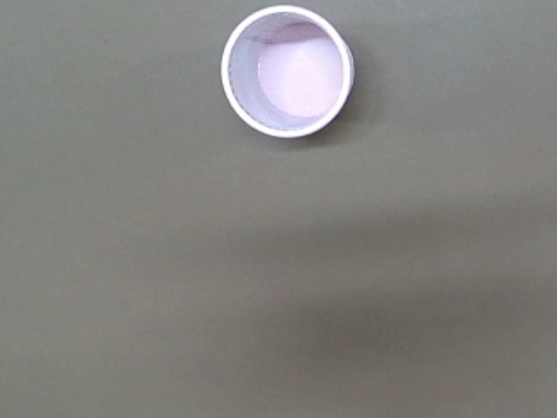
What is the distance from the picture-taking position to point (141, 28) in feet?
1.861

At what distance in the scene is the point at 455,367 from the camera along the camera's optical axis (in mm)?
583

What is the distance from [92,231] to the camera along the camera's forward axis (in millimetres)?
615

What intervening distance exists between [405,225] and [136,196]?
0.237 metres

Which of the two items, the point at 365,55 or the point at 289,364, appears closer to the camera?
the point at 365,55

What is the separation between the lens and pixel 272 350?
0.611m

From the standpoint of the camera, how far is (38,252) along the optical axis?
629mm

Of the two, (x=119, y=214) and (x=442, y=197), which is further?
(x=119, y=214)

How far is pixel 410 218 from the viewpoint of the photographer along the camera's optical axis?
561mm

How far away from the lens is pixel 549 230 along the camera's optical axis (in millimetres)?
541

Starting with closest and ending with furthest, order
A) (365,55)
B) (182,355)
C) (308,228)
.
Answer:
(365,55) → (308,228) → (182,355)

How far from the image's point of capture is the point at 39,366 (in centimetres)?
65.5

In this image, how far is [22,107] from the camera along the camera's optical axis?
1.971ft

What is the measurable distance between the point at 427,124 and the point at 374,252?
12.0 centimetres

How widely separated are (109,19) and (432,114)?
28.0 cm

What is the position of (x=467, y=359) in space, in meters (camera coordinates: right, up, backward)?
(0.171, -0.136, -0.580)

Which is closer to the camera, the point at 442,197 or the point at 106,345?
the point at 442,197

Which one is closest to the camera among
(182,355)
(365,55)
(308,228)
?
(365,55)

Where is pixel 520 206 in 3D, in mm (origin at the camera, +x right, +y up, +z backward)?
(207, 2, -541)

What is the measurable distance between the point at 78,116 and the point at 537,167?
15.55 inches

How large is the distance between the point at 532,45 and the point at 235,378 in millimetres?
396

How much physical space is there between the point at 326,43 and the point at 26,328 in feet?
1.258

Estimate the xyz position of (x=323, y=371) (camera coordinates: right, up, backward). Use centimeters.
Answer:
(4.2, -14.9, -60.6)
